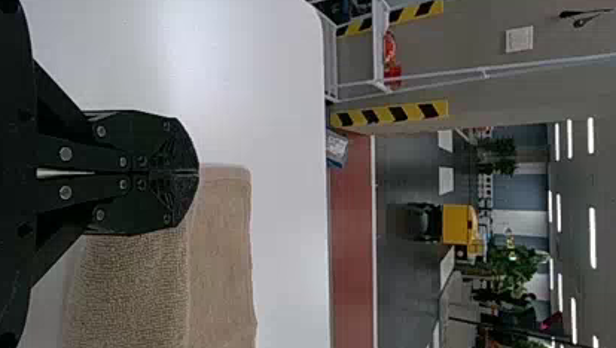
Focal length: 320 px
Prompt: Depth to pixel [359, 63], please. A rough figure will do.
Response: Approx. 2.2 m.

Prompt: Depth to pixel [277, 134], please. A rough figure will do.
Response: Approx. 0.5 m.

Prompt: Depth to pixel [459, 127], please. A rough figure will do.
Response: Approx. 2.4 m.

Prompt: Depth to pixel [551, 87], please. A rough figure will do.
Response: Approx. 1.6 m.

